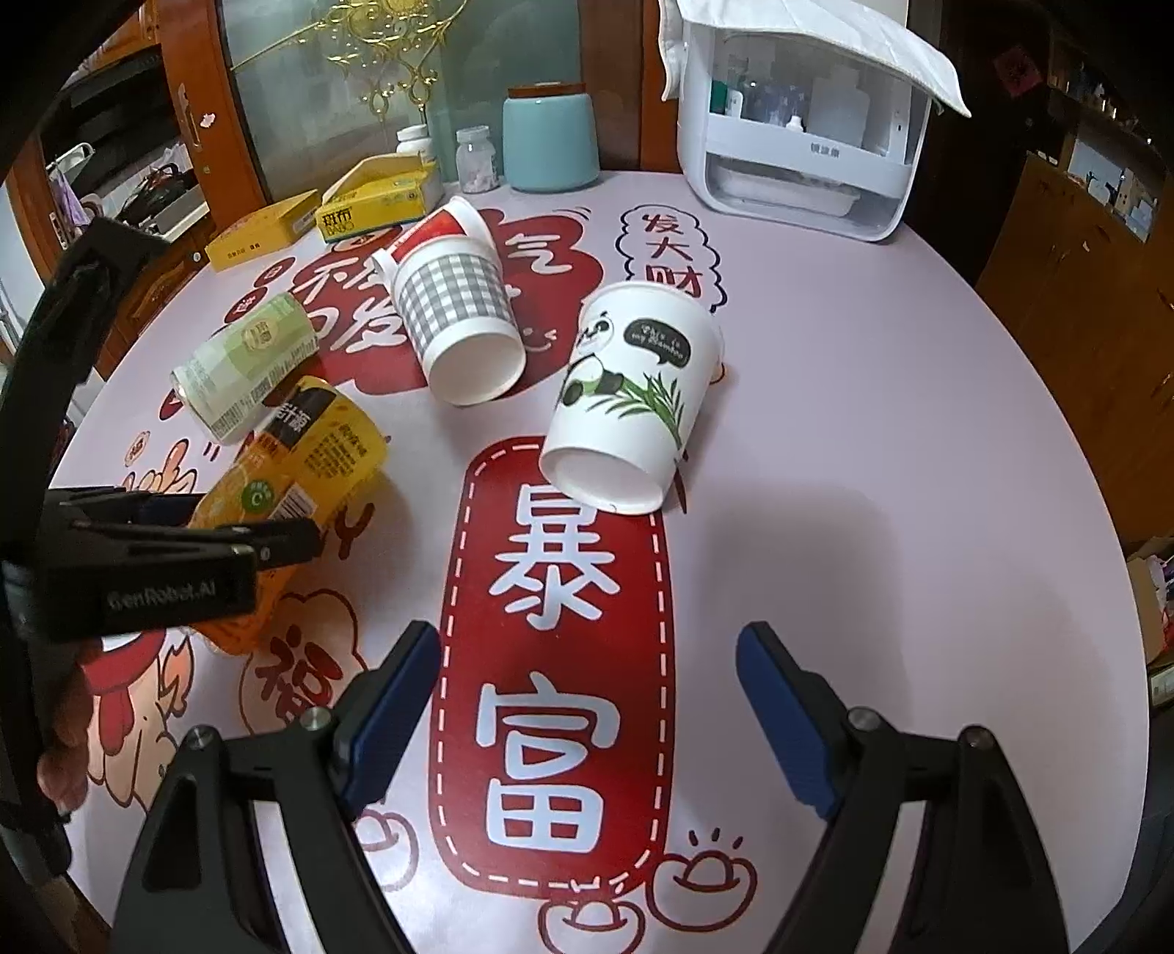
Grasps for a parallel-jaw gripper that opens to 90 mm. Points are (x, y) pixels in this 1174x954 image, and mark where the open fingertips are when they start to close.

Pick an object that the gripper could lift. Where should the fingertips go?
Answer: [[387, 338], [525, 292]]

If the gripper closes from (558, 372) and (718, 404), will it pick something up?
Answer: Yes

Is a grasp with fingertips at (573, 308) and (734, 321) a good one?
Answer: No

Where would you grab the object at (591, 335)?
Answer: [[544, 382], [724, 418]]

